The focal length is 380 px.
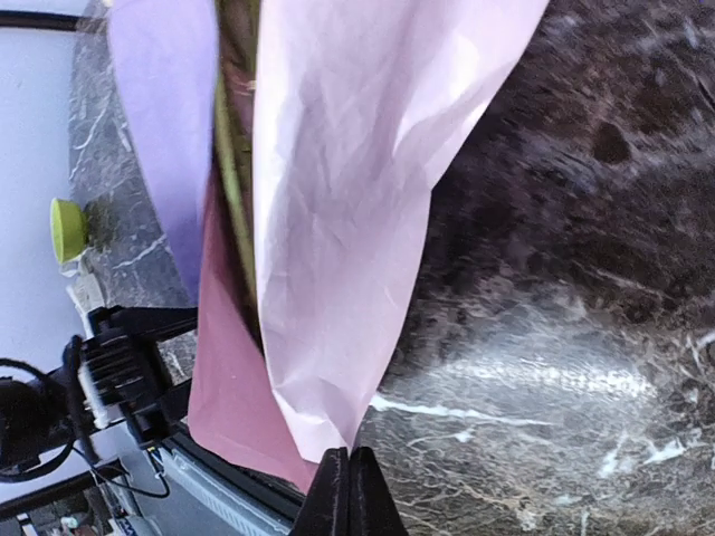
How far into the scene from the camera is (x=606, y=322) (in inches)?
5.17

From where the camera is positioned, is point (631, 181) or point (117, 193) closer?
point (631, 181)

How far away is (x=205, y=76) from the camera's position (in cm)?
23.1

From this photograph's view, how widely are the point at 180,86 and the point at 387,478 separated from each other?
0.312m

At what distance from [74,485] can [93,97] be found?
0.783 metres

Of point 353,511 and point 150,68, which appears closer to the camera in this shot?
point 353,511

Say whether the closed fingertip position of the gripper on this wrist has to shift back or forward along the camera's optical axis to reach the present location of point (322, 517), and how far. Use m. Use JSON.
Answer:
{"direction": "back", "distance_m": 0.031}

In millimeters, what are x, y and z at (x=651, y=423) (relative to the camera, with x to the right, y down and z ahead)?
(132, 67, 120)

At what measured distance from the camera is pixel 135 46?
10.25 inches

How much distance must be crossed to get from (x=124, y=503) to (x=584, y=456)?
3.972ft

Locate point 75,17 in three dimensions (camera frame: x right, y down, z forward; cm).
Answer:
(-60.2, -55.6, 56.9)

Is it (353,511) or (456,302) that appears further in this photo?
(456,302)

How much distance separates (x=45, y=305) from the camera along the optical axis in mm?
603

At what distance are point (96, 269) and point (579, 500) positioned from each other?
2.147 ft

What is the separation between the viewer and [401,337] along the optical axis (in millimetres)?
195

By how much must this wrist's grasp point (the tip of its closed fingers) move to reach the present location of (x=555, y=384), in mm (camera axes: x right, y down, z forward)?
(92, 0, 54)

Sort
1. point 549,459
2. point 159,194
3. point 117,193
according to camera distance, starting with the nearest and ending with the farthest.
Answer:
point 549,459, point 159,194, point 117,193

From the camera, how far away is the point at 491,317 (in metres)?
0.163

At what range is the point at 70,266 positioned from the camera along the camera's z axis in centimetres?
58.2

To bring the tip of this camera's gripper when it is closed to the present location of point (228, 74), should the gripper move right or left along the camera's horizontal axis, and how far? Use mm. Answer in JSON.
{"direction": "left", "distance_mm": 79}

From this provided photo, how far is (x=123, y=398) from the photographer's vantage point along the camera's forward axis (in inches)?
6.01

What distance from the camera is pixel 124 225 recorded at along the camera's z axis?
1.353 ft

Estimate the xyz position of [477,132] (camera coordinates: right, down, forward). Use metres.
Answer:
(0.057, -0.059, 0.153)

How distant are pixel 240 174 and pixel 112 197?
31.4 centimetres

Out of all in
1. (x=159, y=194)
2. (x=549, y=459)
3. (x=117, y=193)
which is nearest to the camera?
(x=549, y=459)

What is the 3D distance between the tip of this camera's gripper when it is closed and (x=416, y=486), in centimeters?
14.1
